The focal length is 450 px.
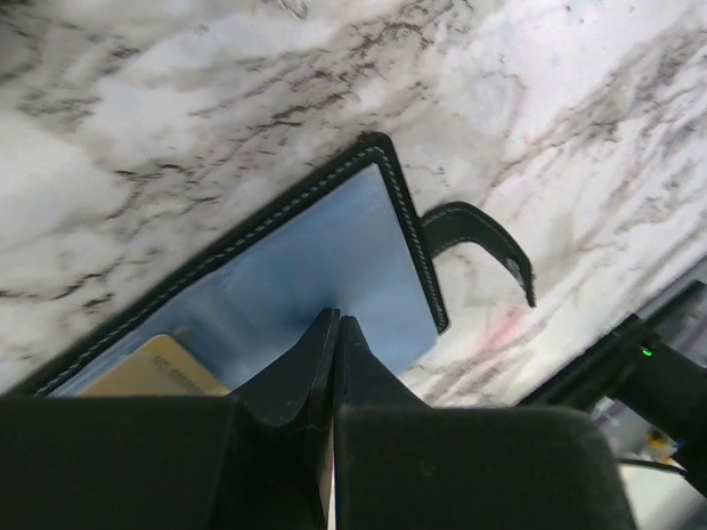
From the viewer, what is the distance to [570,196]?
8.04 inches

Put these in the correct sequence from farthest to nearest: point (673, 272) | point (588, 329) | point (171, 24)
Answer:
point (673, 272), point (588, 329), point (171, 24)

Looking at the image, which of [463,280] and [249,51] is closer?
[249,51]

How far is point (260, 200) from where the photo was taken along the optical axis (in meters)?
0.119

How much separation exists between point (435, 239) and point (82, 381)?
11.7cm

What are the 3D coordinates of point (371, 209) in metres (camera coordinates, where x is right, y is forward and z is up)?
(0.005, 0.134, 0.017)

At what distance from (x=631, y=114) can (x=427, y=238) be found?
0.119 m

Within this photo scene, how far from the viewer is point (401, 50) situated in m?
0.119

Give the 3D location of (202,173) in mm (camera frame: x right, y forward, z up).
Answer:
(-36, 107, 22)

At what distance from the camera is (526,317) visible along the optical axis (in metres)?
0.244

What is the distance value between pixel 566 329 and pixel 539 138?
16.3 cm

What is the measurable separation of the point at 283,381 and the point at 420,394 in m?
0.151

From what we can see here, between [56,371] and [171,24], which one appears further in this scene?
[56,371]

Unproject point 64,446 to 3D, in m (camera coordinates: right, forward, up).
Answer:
(-0.020, 0.031, -0.013)

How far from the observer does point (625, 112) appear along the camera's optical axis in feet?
0.634

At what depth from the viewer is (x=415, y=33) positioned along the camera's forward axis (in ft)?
0.389

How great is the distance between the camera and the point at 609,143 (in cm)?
19.9

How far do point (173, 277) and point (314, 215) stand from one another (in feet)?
0.133

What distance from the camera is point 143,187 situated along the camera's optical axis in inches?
3.98

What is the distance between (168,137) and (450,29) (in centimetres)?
8.2

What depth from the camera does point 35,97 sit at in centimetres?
8.2

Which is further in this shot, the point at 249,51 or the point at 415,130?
the point at 415,130

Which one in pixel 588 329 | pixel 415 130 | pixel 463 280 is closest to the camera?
pixel 415 130
